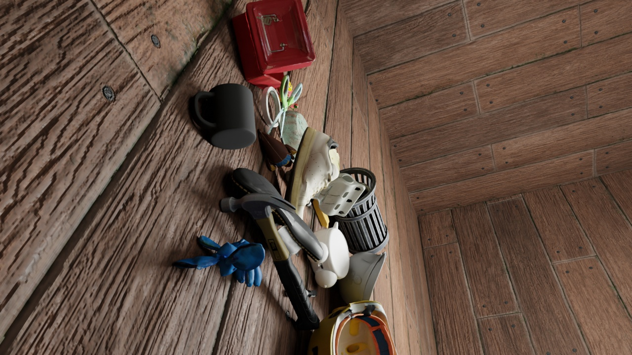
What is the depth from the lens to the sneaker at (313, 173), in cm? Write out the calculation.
Edges: (329, 136), (302, 219)
Real size across the line of sight ≈ 19.3 cm
Size in pixels = √((329 − 302)² + (219 − 136)²) = 87 px
Focal length ≈ 450 px
Depth = focal length × real size ÷ size in pixels = 450 × 19.3 ÷ 87 = 99.8 cm
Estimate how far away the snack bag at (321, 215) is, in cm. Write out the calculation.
Edges: (315, 199), (327, 228)
Real size across the line of sight ≈ 8.6 cm
Size in pixels = √((327 − 315)² + (228 − 199)²) = 31 px
Depth = focal length × real size ÷ size in pixels = 450 × 8.6 ÷ 31 = 124.8 cm
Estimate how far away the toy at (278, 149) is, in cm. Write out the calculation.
Edges: (257, 130), (295, 153)
Real size across the line of sight ≈ 9.9 cm
Size in pixels = √((295 − 257)² + (153 − 130)²) = 44 px
Depth = focal length × real size ÷ size in pixels = 450 × 9.9 ÷ 44 = 101.2 cm
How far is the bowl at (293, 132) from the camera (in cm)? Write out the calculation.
Edges: (299, 112), (285, 144)
Real size across the line of sight ≈ 9.1 cm
Size in pixels = √((299 − 285)² + (144 − 112)²) = 35 px
Depth = focal length × real size ÷ size in pixels = 450 × 9.1 ÷ 35 = 117.0 cm
